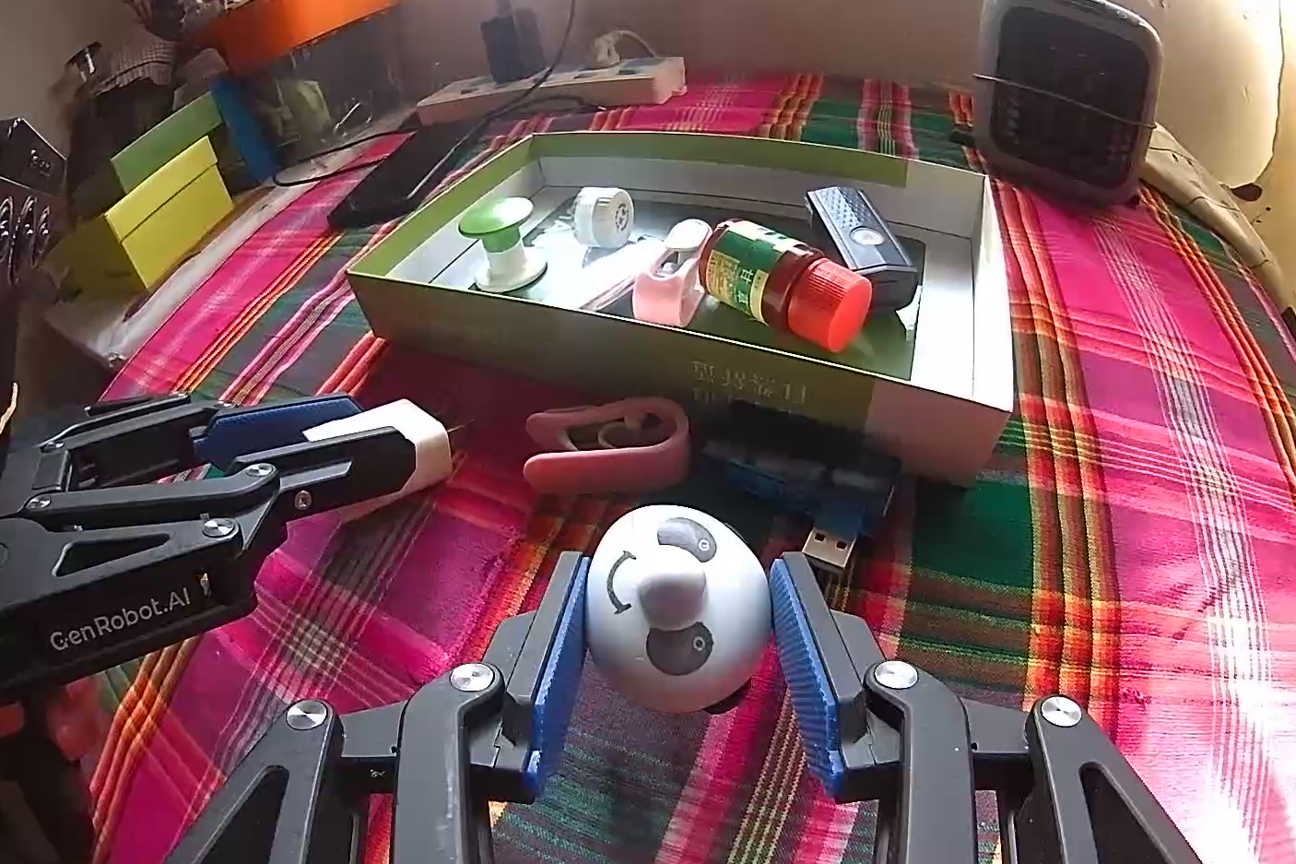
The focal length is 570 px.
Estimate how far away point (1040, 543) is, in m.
0.136
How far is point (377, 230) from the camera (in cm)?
30.9
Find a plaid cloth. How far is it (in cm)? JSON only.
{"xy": [703, 857], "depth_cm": 9.8}
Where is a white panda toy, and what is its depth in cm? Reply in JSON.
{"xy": [677, 590], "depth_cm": 10.1}
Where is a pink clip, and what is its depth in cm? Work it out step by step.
Location: (631, 444)
Edge pixels: (542, 451), (689, 442)
Apparent span = sqrt((689 - 542)^2 + (451 - 442)^2) = 147 px
True span ≈ 4.4 cm
Depth = focal length * true span / apparent span = 570 * 4.4 / 147 = 17.1 cm
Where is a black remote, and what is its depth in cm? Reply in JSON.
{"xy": [866, 245], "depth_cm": 19.6}
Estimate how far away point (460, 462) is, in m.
0.178
